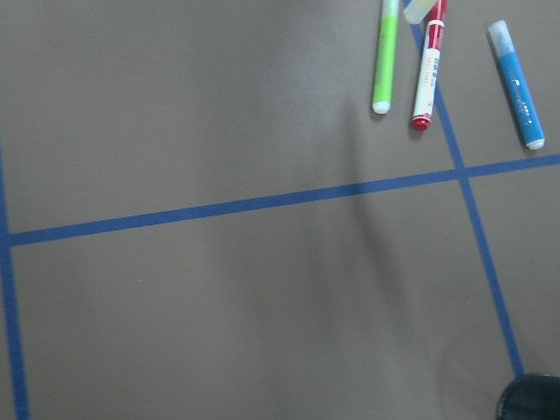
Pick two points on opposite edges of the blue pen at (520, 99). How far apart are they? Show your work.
Actual size: about 13.4 cm
Endpoints: (495, 23), (537, 149)
Size in the image = sqrt((537 - 495)^2 + (149 - 23)^2) = 133 px
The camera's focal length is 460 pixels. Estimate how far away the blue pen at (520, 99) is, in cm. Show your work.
Distance = focal length * actual size / size in the image = 460 * 13.4 / 133 = 46.3 cm
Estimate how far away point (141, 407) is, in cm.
35.3
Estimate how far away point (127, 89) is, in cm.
40.4
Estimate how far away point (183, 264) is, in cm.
37.9
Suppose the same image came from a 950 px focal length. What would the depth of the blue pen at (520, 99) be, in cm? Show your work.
Distance = focal length * actual size / size in the image = 950 * 13.4 / 133 = 95.7 cm
